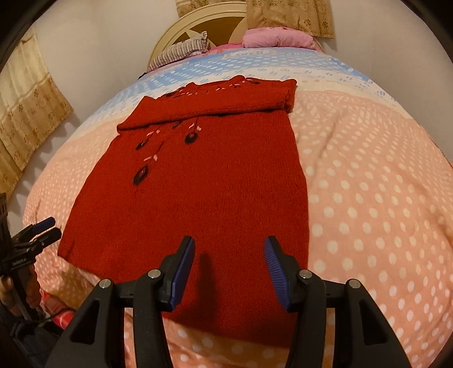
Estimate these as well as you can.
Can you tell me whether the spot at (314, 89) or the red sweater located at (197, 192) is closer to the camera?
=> the red sweater located at (197, 192)
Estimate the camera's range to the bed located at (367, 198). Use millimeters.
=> I'd say 133 mm.
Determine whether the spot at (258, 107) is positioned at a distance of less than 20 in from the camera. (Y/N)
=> Y
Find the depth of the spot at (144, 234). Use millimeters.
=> Around 160 mm.
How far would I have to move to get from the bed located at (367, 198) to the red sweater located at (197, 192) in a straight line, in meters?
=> Roughly 0.175 m.
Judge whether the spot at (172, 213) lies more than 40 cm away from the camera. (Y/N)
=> N
